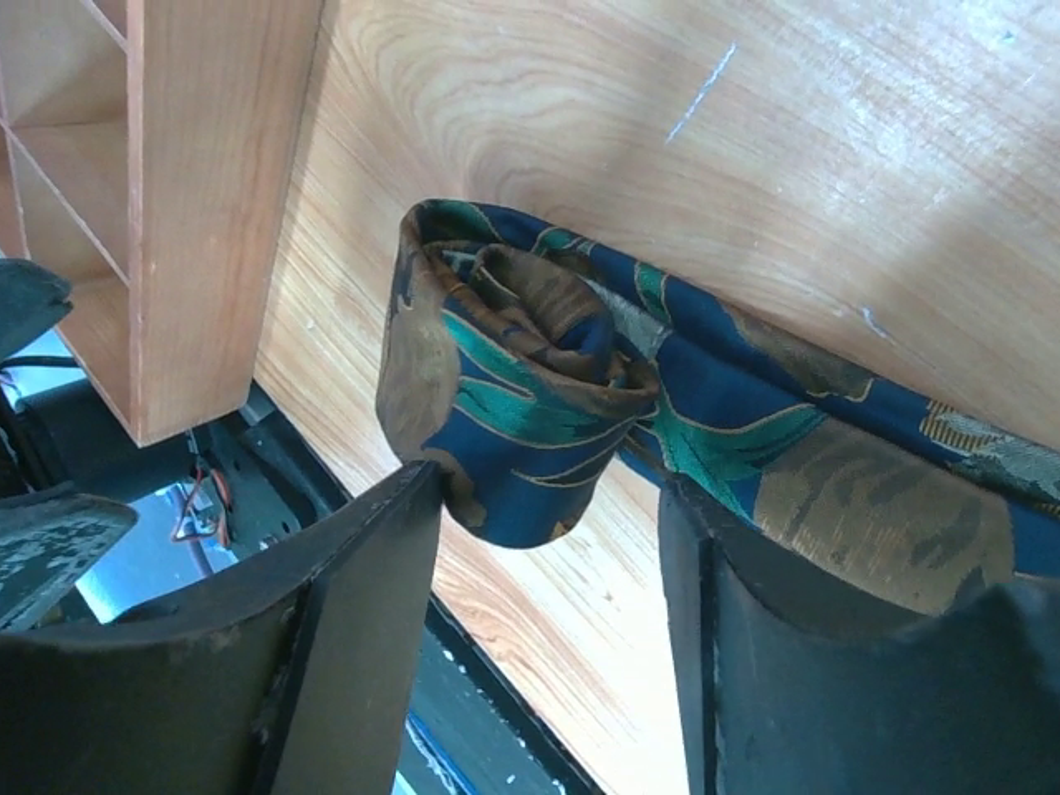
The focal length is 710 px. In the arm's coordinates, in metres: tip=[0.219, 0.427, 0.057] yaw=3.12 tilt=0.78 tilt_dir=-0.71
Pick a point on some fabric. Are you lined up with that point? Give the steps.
Fabric: at (568, 363)
Going straight down, the gripper lands at: (546, 479)
Gap right in the picture ≈ 0.004 m
Gap up in the picture ≈ 0.026 m
Picture right, in the arm's axes = (cos(yaw), sin(yaw)) = (cos(3.12), sin(3.12)) = (-1.000, 0.022)
Picture up, in the arm's axes = (-sin(yaw), cos(yaw)) = (-0.022, -1.000)
Move = gap right × picture right + gap up × picture up = 0.004 × (-1.000, 0.022) + 0.026 × (-0.022, -1.000) = (-0.005, -0.026) m
Goal = tip + move = (0.219, 0.427) + (-0.005, -0.026) = (0.214, 0.401) m
Distance to move = √((-0.005)² + (-0.026)²) = 0.026 m
Lined up (within 0.02 m)? 0.026 ≥ 0.02, so no
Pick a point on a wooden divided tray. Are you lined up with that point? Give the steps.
Wooden divided tray: at (100, 115)
Going straight down, the gripper lands at: (546, 479)
Gap right in the picture ≈ -0.236 m
Gap up in the picture ≈ 0.069 m
Picture right, in the arm's axes = (cos(yaw), sin(yaw)) = (cos(3.12), sin(3.12)) = (-1.000, 0.022)
Picture up, in the arm's axes = (-sin(yaw), cos(yaw)) = (-0.022, -1.000)
Move = gap right × picture right + gap up × picture up = -0.236 × (-1.000, 0.022) + 0.069 × (-0.022, -1.000) = (0.234, -0.074) m
Goal = tip + move = (0.219, 0.427) + (0.234, -0.074) = (0.453, 0.353) m
Distance to move = √(0.234² + (-0.074)²) = 0.245 m
Lined up (within 0.02 m)? 0.245 ≥ 0.02, so no
